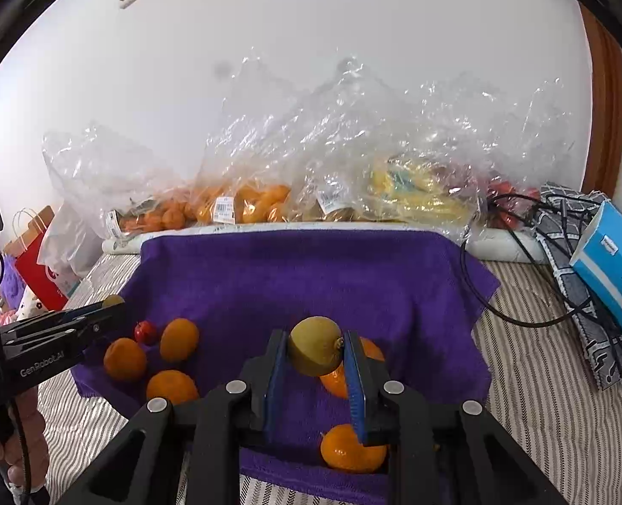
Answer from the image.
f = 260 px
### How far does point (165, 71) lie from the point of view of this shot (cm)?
Its depth is about 31.7 cm.

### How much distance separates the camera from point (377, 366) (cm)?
About 8.8 cm.

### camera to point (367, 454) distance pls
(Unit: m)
Roughly 0.103 m from the viewpoint.

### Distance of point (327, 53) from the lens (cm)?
The camera is 28.6 cm from point (327, 53).

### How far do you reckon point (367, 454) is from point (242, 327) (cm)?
Best guess: 15.1 cm.

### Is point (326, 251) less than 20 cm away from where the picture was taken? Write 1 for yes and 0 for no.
0

